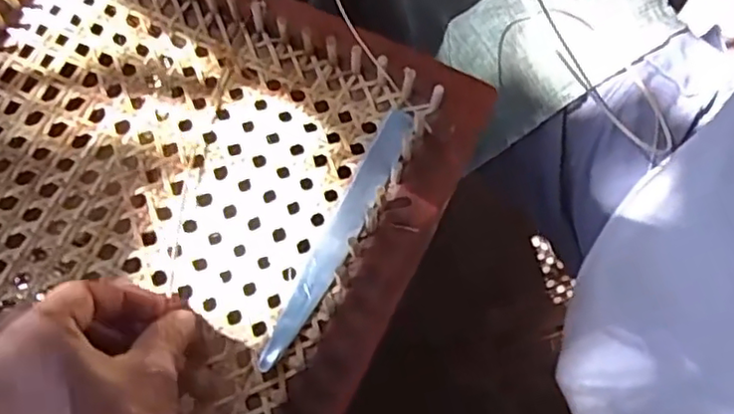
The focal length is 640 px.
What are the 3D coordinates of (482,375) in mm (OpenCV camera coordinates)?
(148, 216, 818)

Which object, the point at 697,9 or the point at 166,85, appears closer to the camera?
the point at 166,85

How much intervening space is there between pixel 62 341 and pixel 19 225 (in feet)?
0.404

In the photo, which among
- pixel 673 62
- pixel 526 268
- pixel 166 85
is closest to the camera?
pixel 166 85

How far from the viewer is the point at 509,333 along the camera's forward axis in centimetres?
85.4

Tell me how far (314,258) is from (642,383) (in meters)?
0.184

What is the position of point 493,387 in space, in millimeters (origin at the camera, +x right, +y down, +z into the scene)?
(161, 229, 810)

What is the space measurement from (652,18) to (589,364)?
26.3 centimetres

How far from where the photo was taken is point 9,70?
35.4 cm

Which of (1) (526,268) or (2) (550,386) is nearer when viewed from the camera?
(2) (550,386)

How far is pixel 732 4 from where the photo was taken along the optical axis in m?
1.064

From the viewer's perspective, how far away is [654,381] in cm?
32.4

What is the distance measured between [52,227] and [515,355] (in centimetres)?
64.8

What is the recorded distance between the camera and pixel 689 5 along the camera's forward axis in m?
1.075

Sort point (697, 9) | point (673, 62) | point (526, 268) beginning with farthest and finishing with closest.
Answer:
point (697, 9) > point (526, 268) > point (673, 62)

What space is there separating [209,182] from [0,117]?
122 millimetres

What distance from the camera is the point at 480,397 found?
0.803 meters

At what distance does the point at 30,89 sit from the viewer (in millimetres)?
351

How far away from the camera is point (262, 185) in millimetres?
334

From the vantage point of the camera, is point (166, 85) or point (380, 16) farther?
point (380, 16)

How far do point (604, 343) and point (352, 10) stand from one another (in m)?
0.404

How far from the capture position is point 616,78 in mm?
461

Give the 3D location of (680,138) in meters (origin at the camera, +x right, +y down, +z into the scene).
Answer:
(0.221, -0.048, 0.450)
